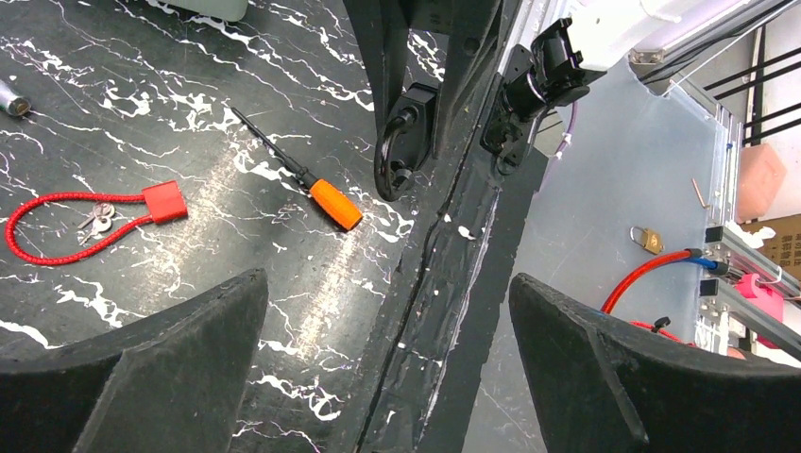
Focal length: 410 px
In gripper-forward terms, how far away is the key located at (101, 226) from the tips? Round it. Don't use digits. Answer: Six inches.
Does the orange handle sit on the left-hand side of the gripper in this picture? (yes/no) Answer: Yes.
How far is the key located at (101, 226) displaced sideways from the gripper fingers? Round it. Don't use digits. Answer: Left ten inches.
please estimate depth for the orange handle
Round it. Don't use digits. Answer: Seventeen inches.
